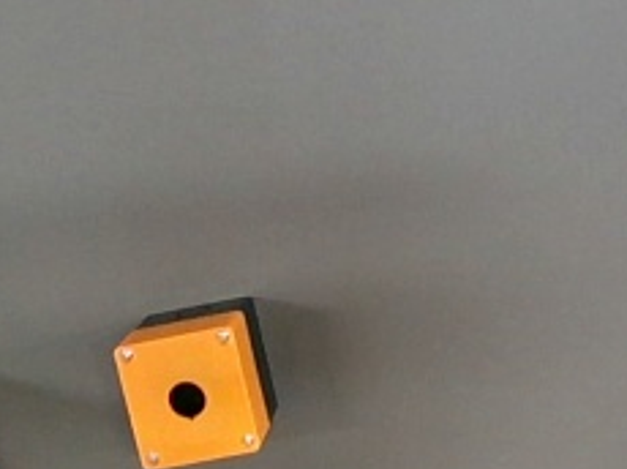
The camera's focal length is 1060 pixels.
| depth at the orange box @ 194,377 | 612 millimeters |
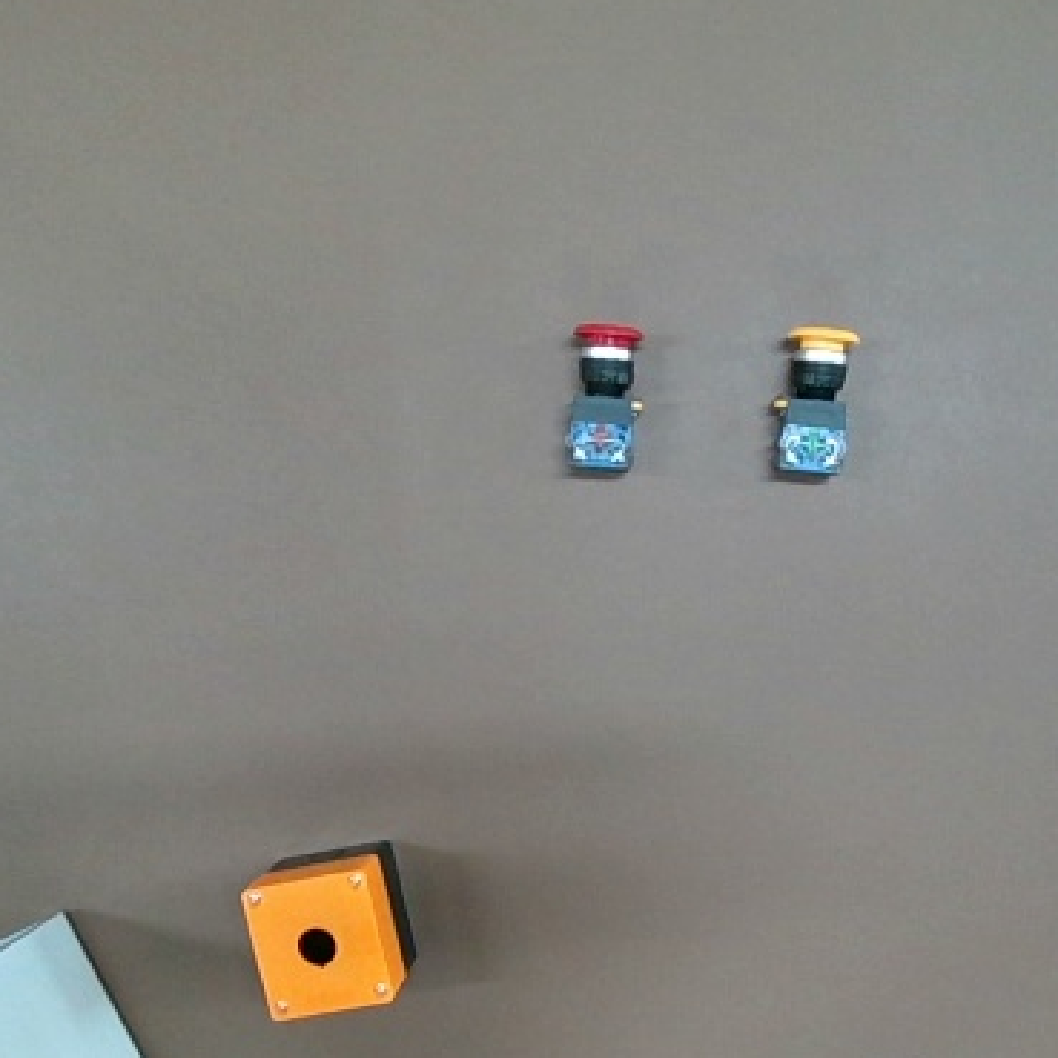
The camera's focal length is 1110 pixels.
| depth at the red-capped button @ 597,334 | 596 millimeters |
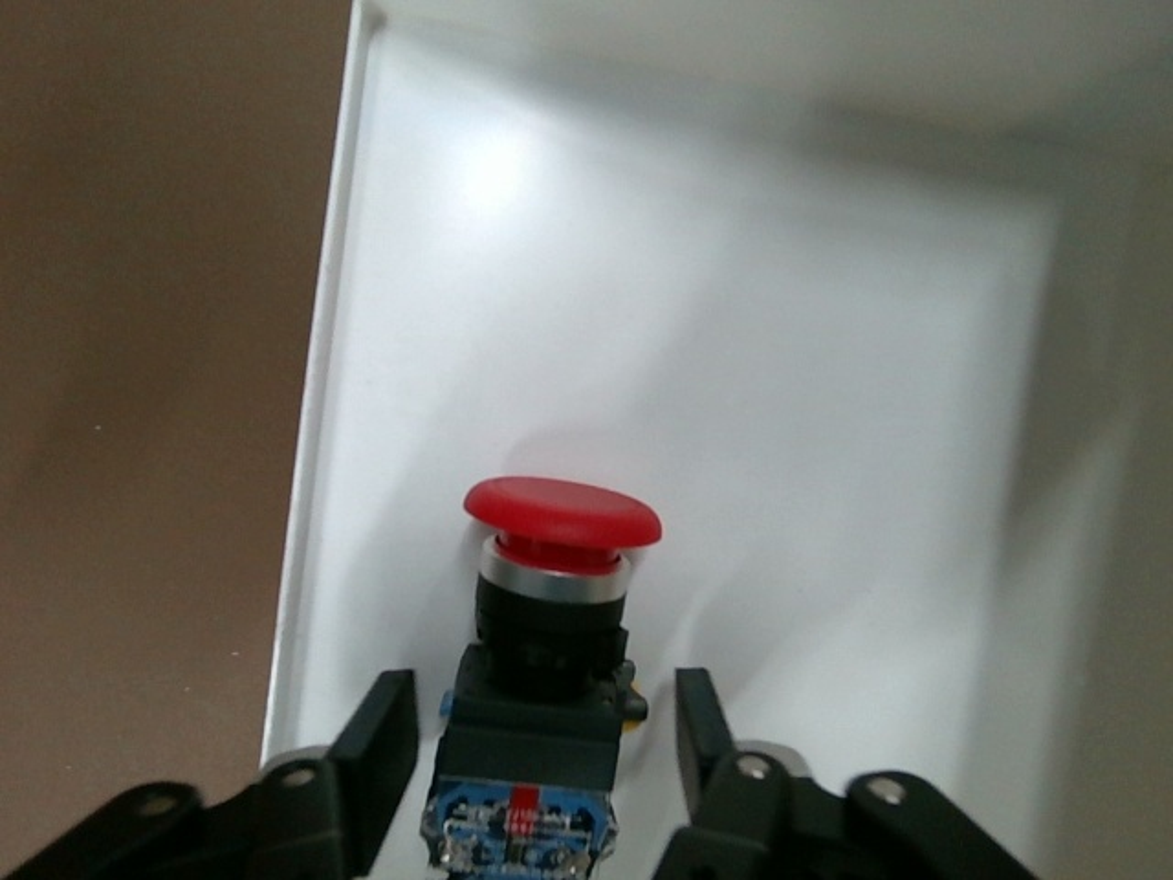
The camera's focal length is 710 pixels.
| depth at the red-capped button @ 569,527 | 138 millimeters |
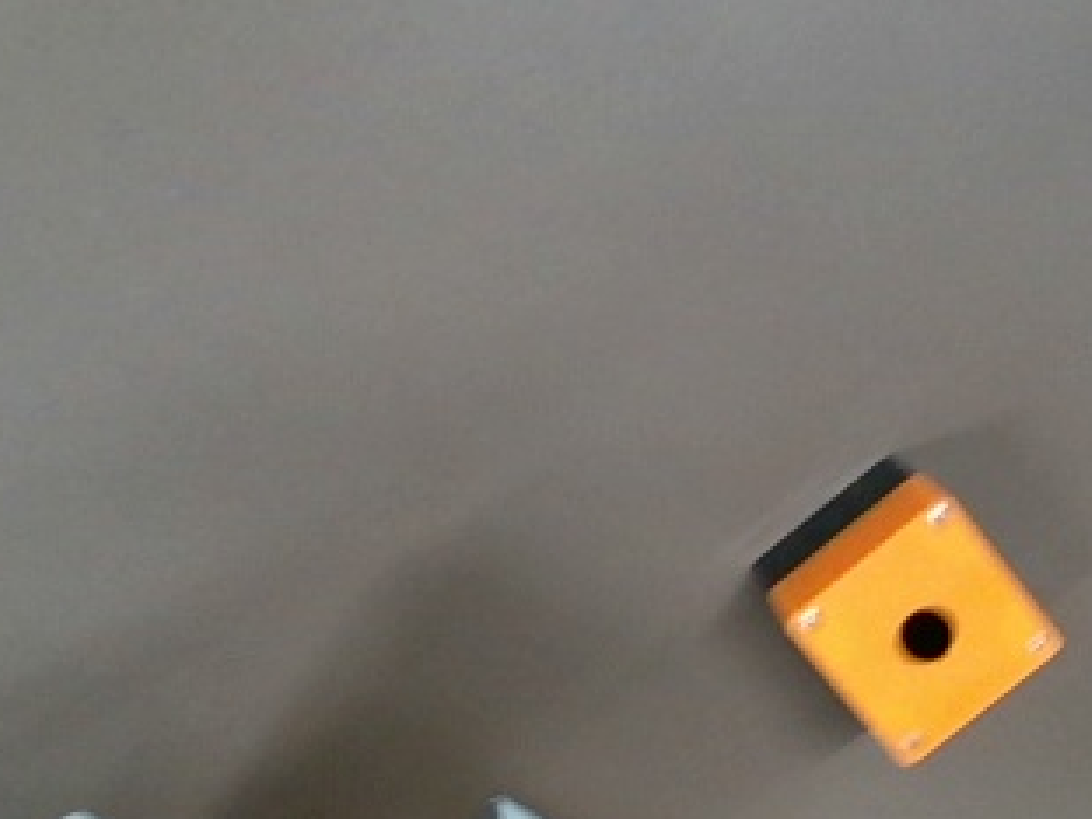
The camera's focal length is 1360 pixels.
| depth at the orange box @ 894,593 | 480 millimeters |
